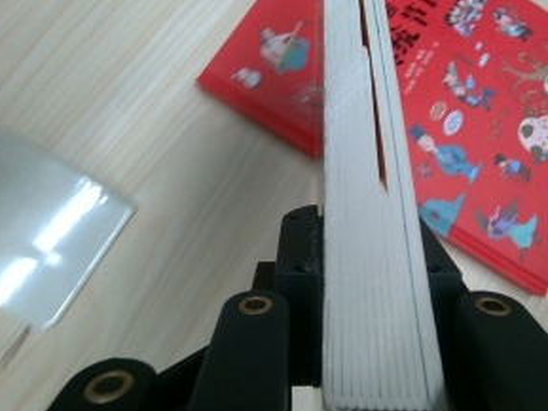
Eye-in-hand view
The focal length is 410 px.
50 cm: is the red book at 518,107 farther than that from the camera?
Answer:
nope
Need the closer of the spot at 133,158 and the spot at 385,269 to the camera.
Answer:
the spot at 385,269
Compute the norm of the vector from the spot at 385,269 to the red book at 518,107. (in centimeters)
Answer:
approx. 23.6 cm
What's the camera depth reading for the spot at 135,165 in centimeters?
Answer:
approx. 25.4 cm
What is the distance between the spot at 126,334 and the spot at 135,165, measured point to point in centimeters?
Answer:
approx. 9.7 cm
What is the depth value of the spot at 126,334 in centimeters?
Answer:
approx. 23.7 cm
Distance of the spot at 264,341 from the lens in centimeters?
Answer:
approx. 6.3 cm
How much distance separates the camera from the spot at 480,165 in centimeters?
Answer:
approx. 24.4 cm
